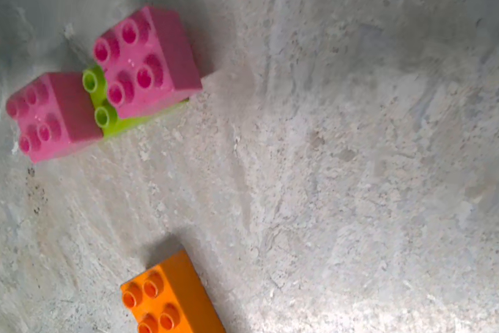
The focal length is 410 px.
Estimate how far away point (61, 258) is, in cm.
25.4
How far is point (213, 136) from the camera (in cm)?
18.7
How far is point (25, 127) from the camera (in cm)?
19.9
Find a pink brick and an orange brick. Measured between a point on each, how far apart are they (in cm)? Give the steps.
Pink brick: at (144, 57), depth ≈ 16.0 cm
Orange brick: at (164, 297), depth ≈ 19.5 cm
Difference in the image plane ≈ 9.6 cm
Depth difference = 19.5 - 16.0 = 3.5 cm
Straight-line distance = √(difference in the image plane² + depth difference²) = √(9.6² + 3.5²) = 10.2 cm
